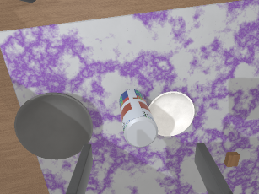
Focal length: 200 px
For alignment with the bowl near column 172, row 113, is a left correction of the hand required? no
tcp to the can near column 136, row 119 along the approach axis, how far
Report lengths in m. 0.122 meters
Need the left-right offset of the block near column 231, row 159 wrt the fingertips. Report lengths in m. right by 0.237 meters
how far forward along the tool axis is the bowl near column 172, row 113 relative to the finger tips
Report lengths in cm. 25.8 centimeters
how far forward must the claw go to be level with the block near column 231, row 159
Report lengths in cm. 26.2 centimeters
